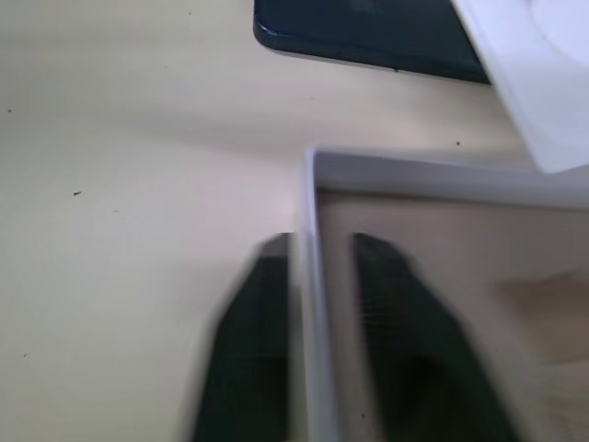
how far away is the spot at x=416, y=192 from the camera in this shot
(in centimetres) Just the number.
12.8
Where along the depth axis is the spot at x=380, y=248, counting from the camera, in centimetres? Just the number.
8.7
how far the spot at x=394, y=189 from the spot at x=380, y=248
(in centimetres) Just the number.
4.5
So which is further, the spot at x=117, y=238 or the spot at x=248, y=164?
spot at x=248, y=164
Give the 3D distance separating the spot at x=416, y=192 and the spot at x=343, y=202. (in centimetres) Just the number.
2.8
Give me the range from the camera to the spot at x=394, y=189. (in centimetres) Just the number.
12.6
